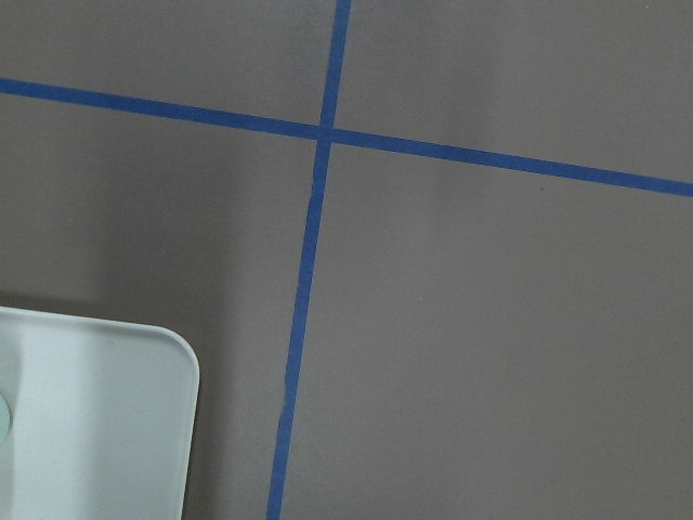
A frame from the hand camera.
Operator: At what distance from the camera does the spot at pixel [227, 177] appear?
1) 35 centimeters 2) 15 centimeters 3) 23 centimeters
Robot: 1
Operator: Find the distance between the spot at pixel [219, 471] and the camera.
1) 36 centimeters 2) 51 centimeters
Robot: 1
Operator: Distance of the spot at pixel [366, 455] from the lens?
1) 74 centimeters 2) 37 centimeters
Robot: 2
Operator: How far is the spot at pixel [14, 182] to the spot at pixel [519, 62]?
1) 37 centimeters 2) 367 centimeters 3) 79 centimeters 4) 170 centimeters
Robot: 1
